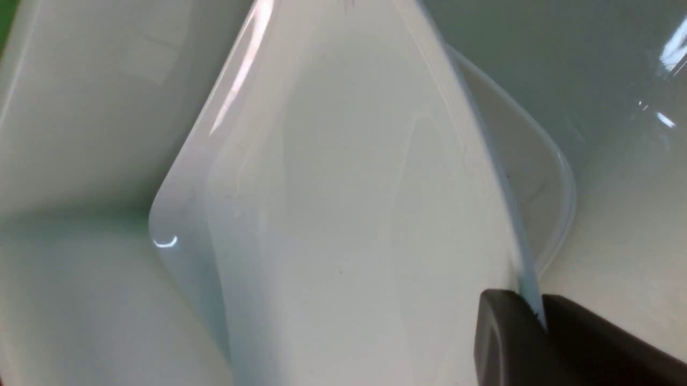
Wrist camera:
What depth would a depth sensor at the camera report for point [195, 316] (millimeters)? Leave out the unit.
338
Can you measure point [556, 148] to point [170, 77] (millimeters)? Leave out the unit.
237
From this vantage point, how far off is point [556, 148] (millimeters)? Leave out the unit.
225
